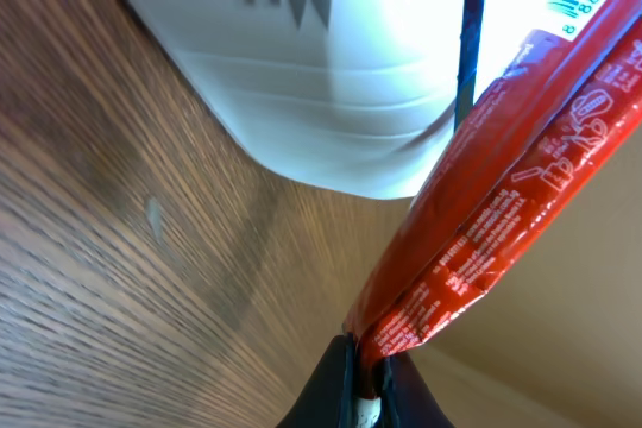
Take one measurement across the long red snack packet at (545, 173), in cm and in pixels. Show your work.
True size ≈ 1.1 cm
Edge pixels: (524, 153), (571, 198)
Size in the image = √((571 − 524)² + (198 − 153)²) = 65 px
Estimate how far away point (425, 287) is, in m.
0.074
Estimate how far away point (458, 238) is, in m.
0.071
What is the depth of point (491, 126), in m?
0.070
